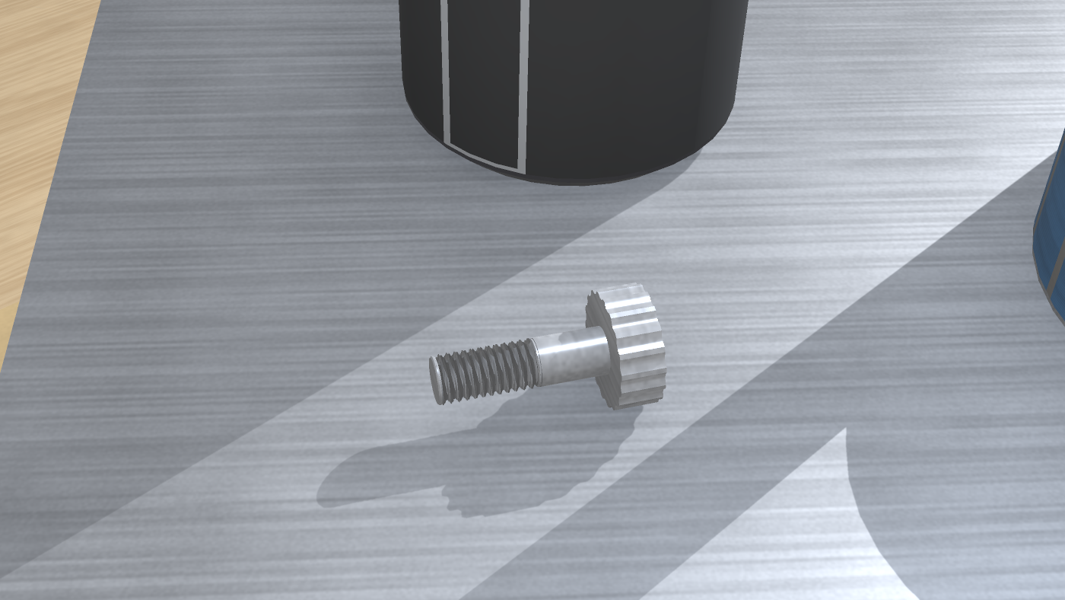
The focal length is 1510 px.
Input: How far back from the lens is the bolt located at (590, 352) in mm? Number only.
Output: 234
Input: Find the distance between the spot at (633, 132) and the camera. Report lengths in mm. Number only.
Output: 271
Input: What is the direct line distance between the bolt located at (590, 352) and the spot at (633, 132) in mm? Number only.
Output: 54
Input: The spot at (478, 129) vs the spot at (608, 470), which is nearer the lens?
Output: spot at (608, 470)
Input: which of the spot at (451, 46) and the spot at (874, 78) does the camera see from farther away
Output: spot at (874, 78)
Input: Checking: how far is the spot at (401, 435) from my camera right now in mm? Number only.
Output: 237
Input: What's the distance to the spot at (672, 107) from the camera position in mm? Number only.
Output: 271
